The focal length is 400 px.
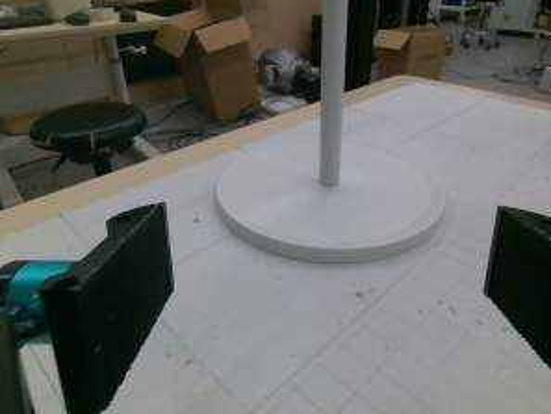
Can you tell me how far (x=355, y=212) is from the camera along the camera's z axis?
1.078ft

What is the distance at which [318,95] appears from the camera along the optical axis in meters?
2.570

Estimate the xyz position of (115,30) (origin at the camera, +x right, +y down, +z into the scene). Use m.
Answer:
(-0.546, -0.605, 1.393)

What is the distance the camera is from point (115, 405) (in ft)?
0.669

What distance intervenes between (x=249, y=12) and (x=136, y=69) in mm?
911

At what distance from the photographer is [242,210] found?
33.2 cm

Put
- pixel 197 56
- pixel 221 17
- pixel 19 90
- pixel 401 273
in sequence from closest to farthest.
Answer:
1. pixel 401 273
2. pixel 19 90
3. pixel 197 56
4. pixel 221 17

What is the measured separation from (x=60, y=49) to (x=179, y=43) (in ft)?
2.148

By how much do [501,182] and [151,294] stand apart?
1.282 ft

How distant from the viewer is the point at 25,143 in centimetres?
213.0

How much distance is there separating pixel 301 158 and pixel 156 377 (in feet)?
0.858

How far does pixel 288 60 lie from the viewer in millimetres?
2613

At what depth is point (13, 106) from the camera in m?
1.687

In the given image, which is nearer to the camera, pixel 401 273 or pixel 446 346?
pixel 446 346

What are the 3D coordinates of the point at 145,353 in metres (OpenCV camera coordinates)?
(-0.073, 0.083, 0.231)

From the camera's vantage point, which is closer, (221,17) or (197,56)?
(197,56)

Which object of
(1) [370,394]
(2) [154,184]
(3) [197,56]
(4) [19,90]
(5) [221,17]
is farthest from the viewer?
(5) [221,17]

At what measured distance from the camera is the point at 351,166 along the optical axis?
0.401 m

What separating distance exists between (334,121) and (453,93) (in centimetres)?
40.2

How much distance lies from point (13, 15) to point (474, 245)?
1.726 meters

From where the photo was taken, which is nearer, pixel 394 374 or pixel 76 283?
pixel 76 283

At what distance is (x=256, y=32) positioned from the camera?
297.1 cm

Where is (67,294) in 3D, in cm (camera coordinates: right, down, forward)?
(-3.2, 1.3, 6.3)
